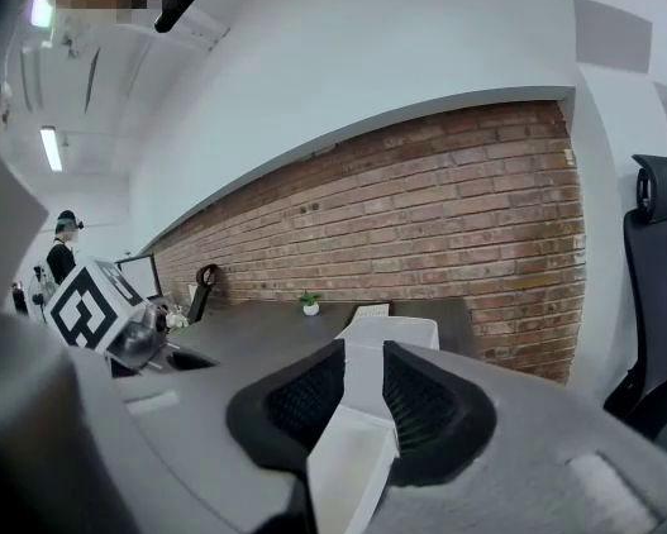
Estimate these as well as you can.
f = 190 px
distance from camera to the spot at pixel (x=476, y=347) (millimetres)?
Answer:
347 mm
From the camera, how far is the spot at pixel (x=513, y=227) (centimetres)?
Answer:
45.8 cm
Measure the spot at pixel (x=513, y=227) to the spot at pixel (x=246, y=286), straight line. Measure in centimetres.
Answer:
138.5 cm
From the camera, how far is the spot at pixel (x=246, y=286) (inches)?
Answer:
47.1 in
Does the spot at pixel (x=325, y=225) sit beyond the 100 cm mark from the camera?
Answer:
No
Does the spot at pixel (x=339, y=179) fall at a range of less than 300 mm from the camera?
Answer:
No
